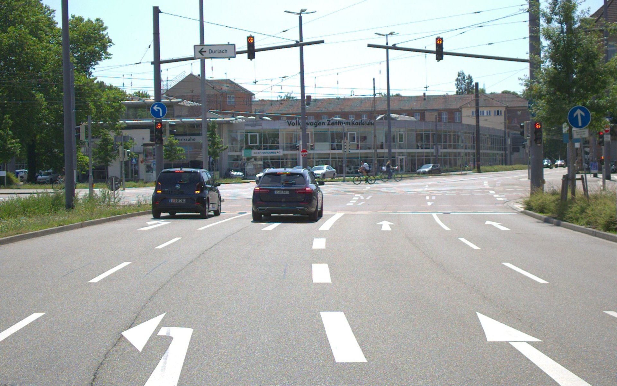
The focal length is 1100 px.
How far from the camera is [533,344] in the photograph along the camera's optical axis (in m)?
9.74

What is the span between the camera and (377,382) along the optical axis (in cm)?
798

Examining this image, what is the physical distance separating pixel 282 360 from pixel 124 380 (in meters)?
1.42

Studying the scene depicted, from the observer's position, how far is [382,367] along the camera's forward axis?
8603 millimetres

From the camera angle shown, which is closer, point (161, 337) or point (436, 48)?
point (161, 337)

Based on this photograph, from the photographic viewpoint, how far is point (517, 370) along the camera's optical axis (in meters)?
8.50

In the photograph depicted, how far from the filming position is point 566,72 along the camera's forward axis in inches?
1222

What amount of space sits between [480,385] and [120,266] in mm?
9737

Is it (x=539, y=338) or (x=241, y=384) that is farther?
(x=539, y=338)

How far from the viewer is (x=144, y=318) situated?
11.4 m

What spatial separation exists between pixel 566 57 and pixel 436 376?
81.3 feet

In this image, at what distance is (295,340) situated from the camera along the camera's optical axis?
32.3ft

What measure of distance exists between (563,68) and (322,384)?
80.3 ft

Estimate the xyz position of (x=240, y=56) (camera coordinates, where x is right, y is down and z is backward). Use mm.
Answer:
(-2374, -4777, -39845)

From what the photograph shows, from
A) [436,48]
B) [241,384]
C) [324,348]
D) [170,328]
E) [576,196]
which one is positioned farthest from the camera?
[436,48]

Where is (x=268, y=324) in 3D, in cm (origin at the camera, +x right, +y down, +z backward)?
(-38, 134, -1104)

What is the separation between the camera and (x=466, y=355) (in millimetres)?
9167

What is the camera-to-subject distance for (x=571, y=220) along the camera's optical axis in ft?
94.0

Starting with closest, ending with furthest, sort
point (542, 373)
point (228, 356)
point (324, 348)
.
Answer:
1. point (542, 373)
2. point (228, 356)
3. point (324, 348)

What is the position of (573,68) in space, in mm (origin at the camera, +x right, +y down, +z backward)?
(7679, -3437, -31647)

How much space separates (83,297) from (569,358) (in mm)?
6326

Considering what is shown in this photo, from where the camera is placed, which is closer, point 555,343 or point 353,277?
point 555,343

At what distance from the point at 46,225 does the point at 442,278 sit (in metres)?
11.8
